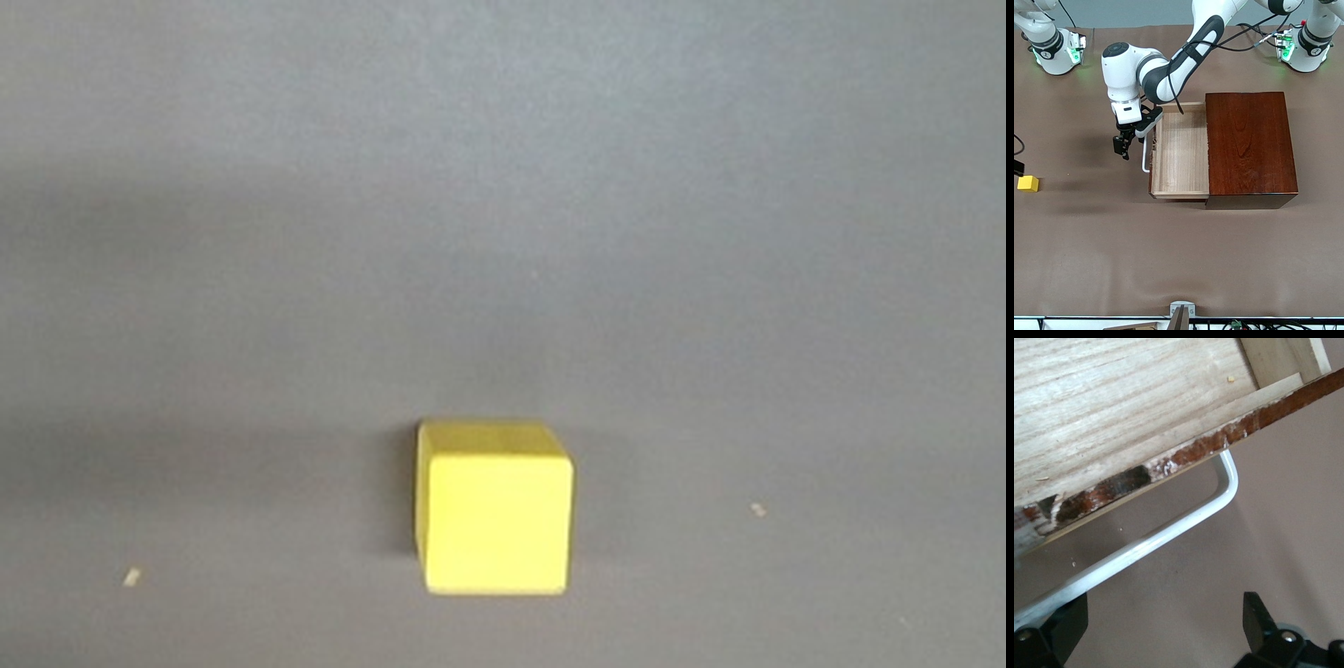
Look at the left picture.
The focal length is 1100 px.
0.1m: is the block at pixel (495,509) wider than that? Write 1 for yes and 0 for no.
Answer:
0
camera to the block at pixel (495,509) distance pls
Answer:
Approximately 0.379m.
